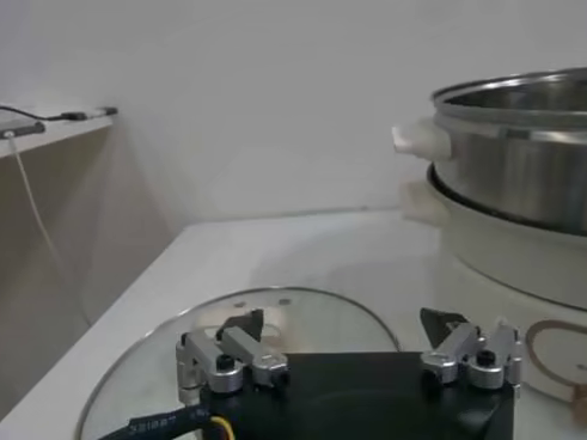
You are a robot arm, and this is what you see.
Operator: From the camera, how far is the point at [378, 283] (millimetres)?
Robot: Around 475 mm
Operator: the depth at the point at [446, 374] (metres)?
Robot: Around 0.152 m
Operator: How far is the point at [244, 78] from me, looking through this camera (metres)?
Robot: Around 0.644 m
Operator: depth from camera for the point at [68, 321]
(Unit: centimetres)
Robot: Around 88.5 cm
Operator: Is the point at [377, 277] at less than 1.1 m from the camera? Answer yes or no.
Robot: Yes
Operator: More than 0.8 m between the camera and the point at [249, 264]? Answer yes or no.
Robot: No
